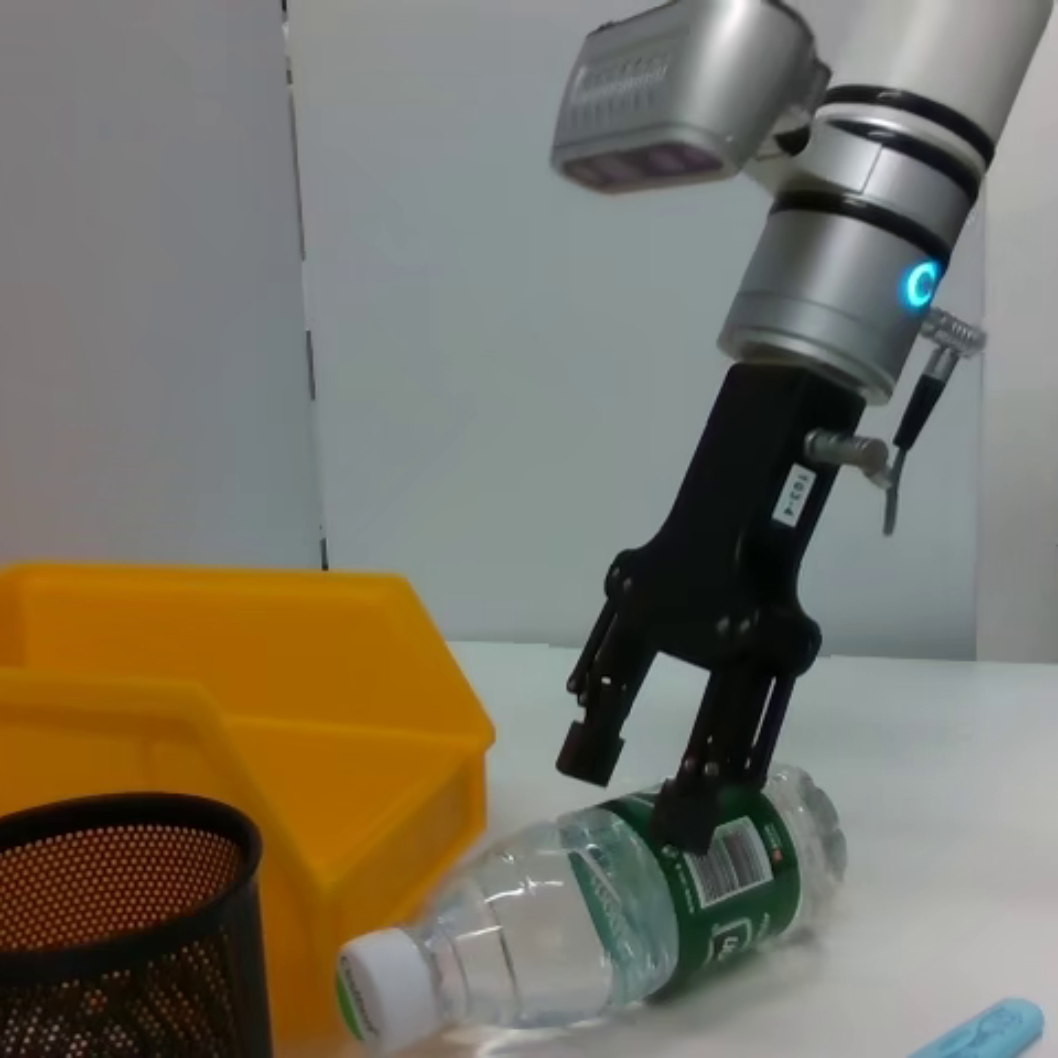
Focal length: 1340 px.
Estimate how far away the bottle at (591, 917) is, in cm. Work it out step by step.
Actual span ≈ 6.0 cm
Opposite edges: (561, 816), (619, 1010)
Apparent span = √((619 - 561)² + (1010 - 816)²) = 202 px
Depth = focal length · actual span / apparent span = 1340 · 6.0 / 202 = 39.8 cm
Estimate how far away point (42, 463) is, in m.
0.613
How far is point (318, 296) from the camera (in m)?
0.852
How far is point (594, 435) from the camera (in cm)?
81.8
